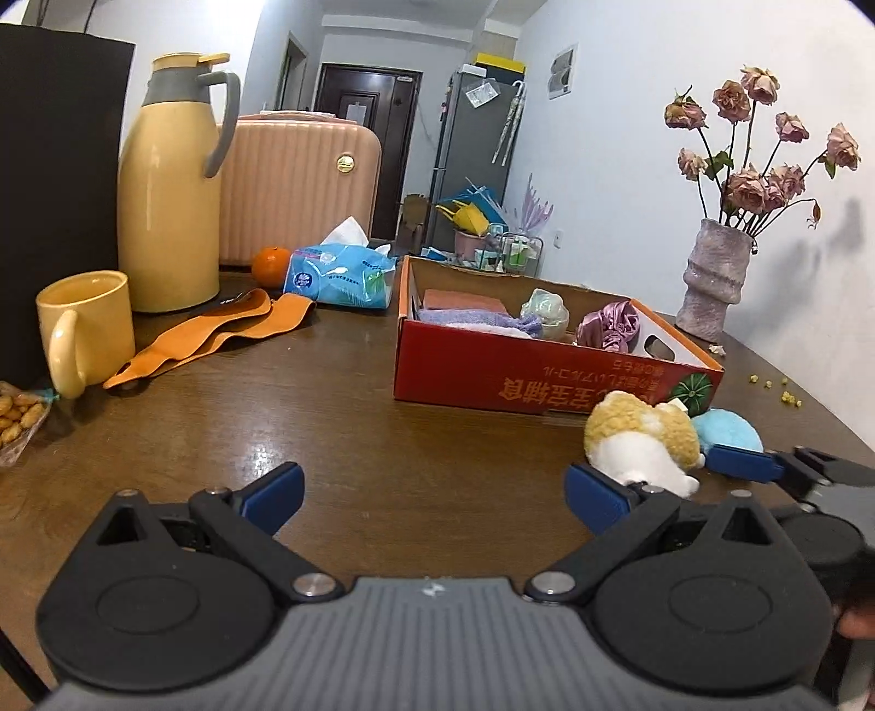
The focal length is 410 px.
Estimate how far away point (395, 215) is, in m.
4.507
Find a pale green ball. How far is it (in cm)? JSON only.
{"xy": [546, 312], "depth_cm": 46.5}
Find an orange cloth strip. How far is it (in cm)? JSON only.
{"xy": [219, 333], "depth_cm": 35.9}
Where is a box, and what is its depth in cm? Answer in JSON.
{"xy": [546, 383], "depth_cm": 32.4}
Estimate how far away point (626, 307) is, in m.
0.497
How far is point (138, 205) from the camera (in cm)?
32.9
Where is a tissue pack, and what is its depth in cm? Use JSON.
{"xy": [342, 271], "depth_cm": 46.6}
